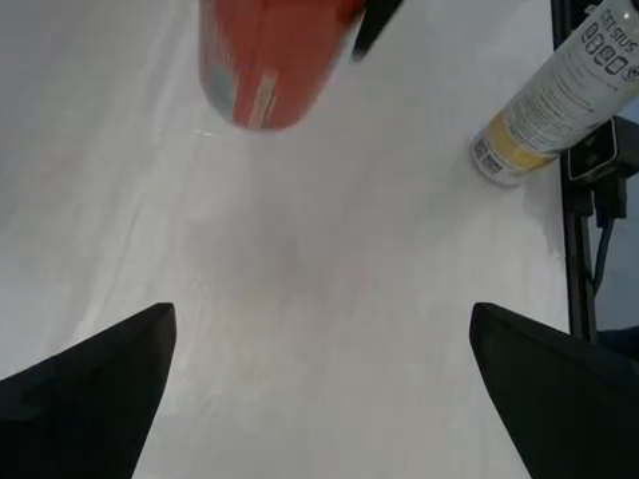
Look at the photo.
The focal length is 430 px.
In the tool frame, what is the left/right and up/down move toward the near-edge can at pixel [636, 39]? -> 18.2cm to the right, 8.1cm up.
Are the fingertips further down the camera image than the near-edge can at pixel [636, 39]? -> Yes.
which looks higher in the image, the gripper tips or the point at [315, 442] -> The gripper tips.
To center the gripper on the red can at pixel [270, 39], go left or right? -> Left.
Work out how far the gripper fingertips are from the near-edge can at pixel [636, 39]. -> 25.4cm.
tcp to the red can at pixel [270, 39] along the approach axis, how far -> 7.2cm.
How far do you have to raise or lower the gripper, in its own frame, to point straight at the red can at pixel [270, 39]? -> 7.2cm up.
